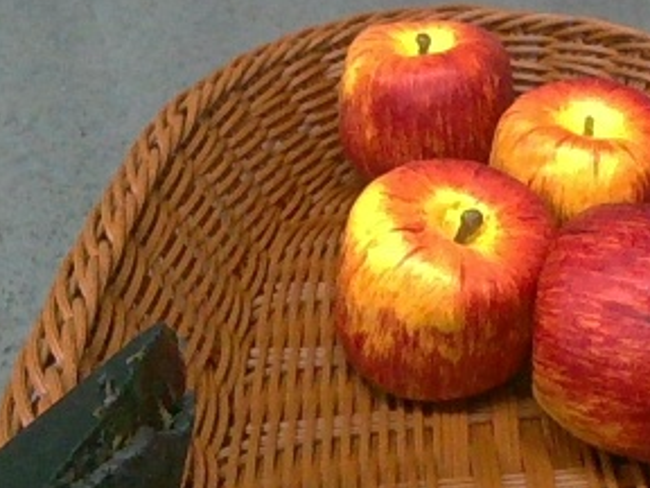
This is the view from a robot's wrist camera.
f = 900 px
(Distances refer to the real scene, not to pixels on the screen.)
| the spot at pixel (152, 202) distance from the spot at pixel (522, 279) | 12cm |
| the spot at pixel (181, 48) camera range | 54cm |
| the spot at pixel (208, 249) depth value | 32cm |
